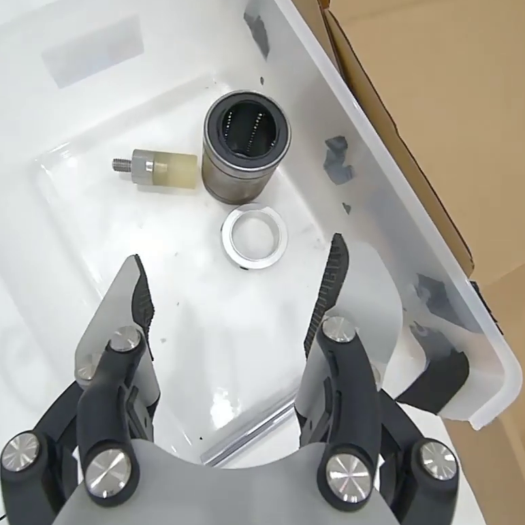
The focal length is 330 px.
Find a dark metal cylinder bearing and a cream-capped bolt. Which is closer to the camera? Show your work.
Dark metal cylinder bearing: pixel (246, 148), depth ≈ 21.5 cm
Cream-capped bolt: pixel (162, 169), depth ≈ 23.7 cm
Depths: 21.5 < 23.7
Closer to the camera: dark metal cylinder bearing
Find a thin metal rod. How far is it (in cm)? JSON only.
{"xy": [250, 429], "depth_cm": 24.0}
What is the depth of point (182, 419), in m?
0.238
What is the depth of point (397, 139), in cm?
18.2
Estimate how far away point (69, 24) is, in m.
0.173
